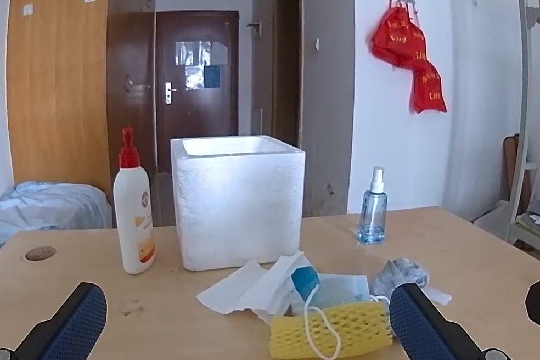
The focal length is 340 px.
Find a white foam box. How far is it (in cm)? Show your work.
Location: (237, 187)
Endpoints: (174, 205), (302, 198)
Apparent size = √((302 − 174)² + (205 − 198)²) = 128 px
True size ≈ 17.3 cm
Distance = focal length × true size / apparent size = 340 × 17.3 / 128 = 46.0 cm
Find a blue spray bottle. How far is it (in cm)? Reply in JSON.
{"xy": [371, 229], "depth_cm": 53.4}
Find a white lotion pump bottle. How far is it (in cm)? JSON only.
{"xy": [133, 209], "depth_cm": 42.2}
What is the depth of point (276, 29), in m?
2.90
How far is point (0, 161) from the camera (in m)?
1.39
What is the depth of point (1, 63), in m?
1.33
